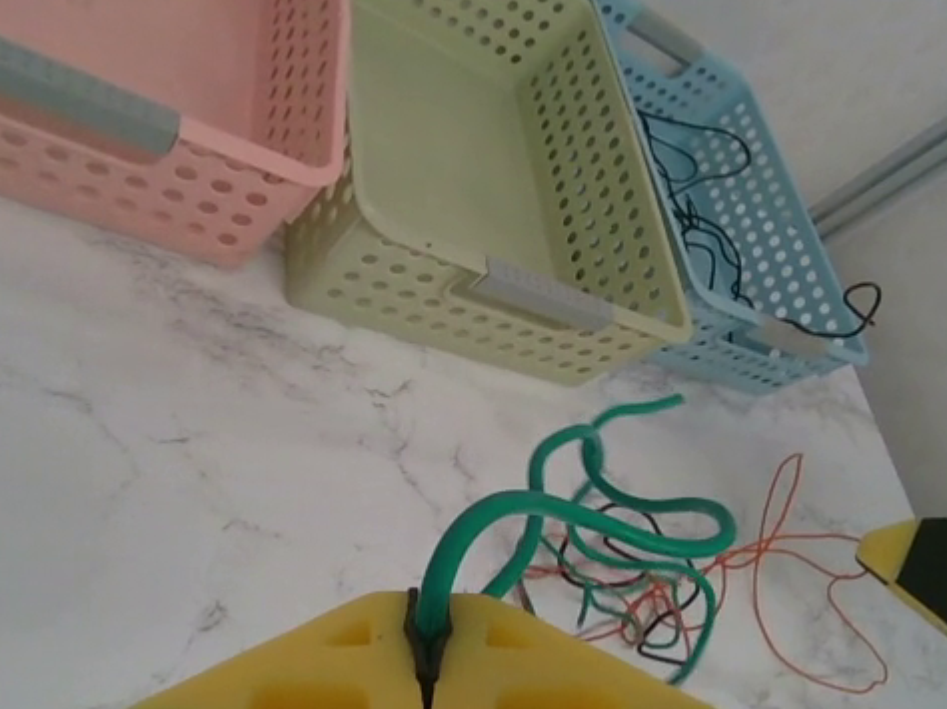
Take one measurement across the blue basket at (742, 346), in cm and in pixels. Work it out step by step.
Real span: about 30.6 cm
Edge pixels: (662, 19), (768, 390)
Span in the image = sqrt((768 - 662)^2 + (390 - 19)^2) = 386 px
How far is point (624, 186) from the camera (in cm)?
47.9
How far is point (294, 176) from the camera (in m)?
0.293
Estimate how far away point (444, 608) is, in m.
0.085
